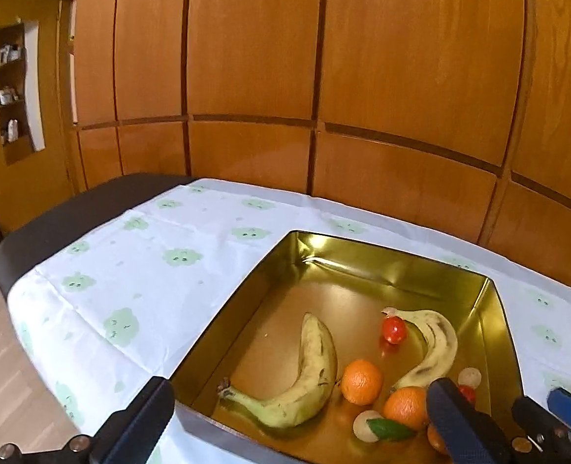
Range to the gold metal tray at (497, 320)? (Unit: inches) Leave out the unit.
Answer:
10.4
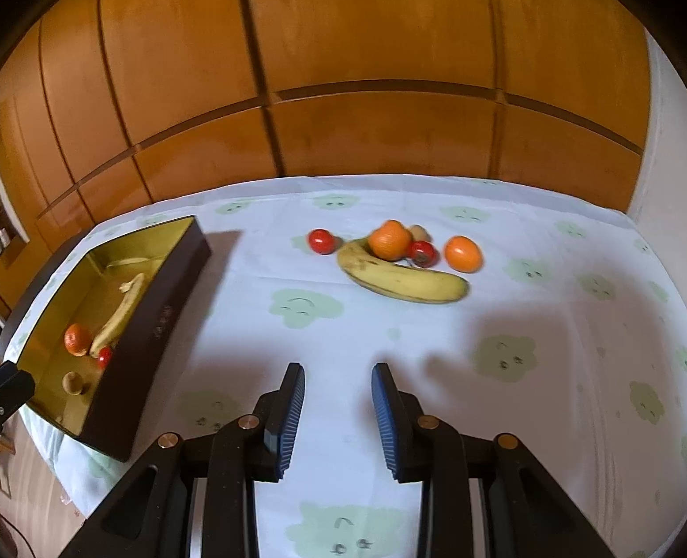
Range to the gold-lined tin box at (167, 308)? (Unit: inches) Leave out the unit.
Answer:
8.7
